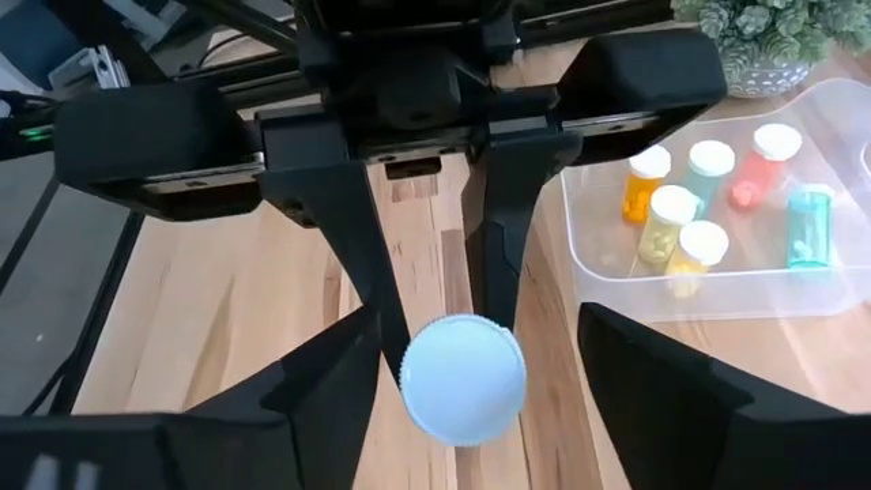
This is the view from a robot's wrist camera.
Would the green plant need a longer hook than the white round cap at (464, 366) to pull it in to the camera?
yes
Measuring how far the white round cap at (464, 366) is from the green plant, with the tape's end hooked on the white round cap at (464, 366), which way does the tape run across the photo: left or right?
right
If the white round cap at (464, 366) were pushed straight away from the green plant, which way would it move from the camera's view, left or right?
left
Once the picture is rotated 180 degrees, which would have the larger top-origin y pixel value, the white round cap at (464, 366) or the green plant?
the green plant
